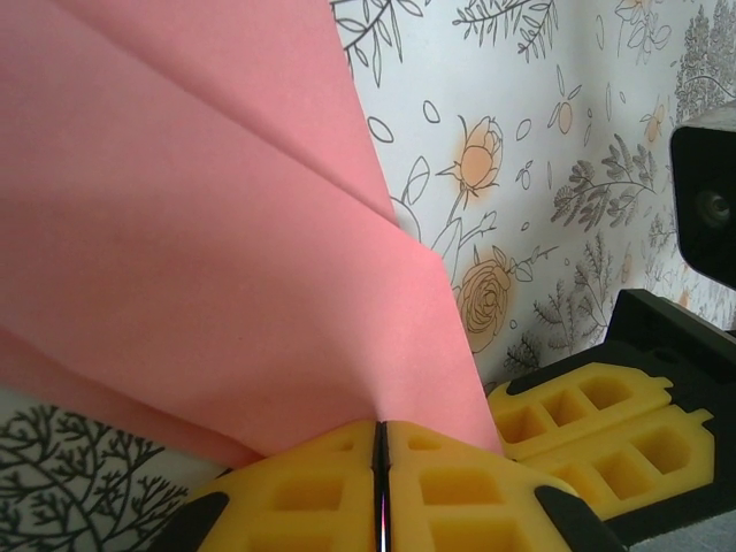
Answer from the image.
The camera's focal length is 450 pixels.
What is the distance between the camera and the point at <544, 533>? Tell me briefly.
Looking through the camera, the point at <544, 533> is about 53 mm away.
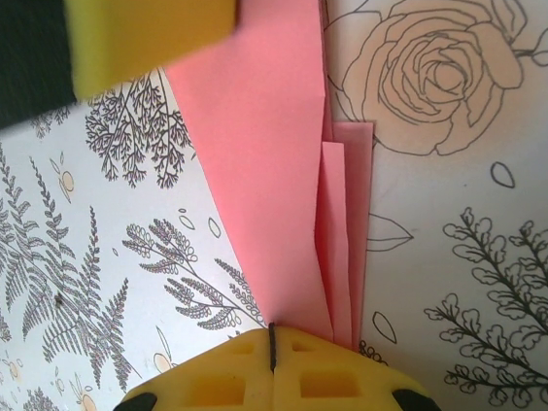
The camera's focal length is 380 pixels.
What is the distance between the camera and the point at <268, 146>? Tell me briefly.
Looking through the camera, the point at <268, 146> is about 80 mm away.
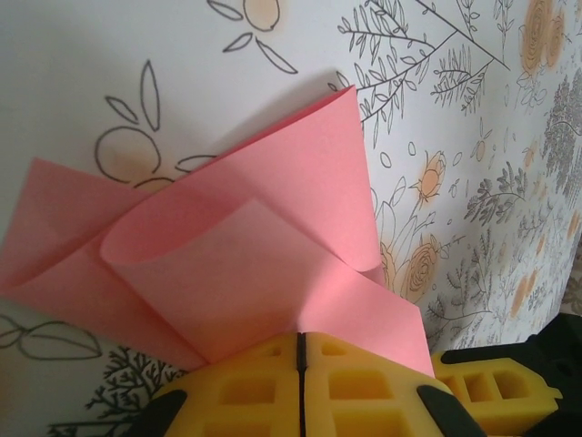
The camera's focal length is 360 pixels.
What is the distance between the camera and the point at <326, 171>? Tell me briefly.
Looking through the camera, the point at <326, 171> is about 84 mm away.
